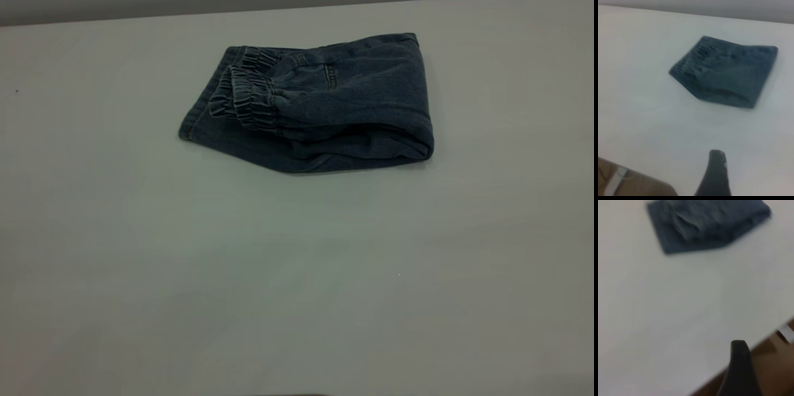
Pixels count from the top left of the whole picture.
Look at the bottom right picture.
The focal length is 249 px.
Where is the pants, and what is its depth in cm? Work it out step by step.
Pixel: (706, 224)
Opposite edges: (654, 227), (754, 227)
Span in the image = 754 - 654 = 100 px
Real span ≈ 25.0 cm
Distance = focal length * real span / span in the image = 249 * 25.0 / 100 = 62.2 cm
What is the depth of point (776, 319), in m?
0.506
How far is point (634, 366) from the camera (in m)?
0.451
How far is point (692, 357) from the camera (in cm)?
46.1
